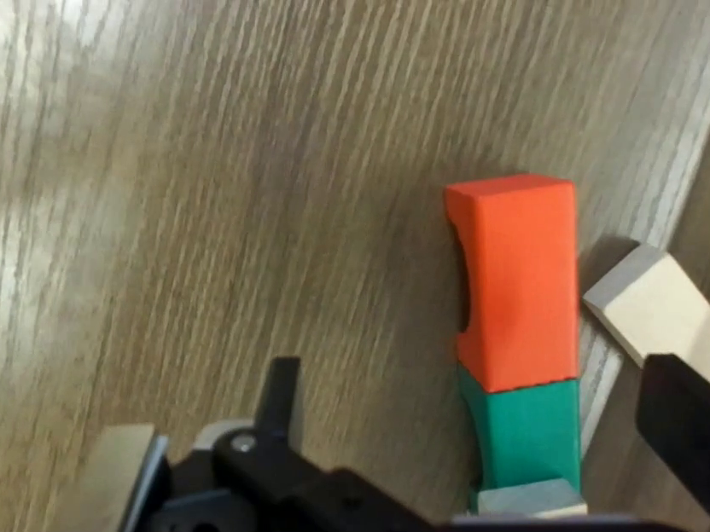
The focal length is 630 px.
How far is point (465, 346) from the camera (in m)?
0.206
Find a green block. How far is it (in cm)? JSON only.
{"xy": [534, 425], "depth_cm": 19.5}
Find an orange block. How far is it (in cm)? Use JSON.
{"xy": [525, 280], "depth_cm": 18.1}
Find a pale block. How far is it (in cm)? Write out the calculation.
Pixel: (670, 319)
Edge pixels: (634, 362), (705, 298)
Span in the image = √((705 - 634)² + (362 - 298)²) = 96 px
True span ≈ 3.1 cm
Depth = focal length × true span / span in the image = 630 × 3.1 / 96 = 20.3 cm
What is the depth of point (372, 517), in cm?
8.6
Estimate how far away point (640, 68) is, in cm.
20.0
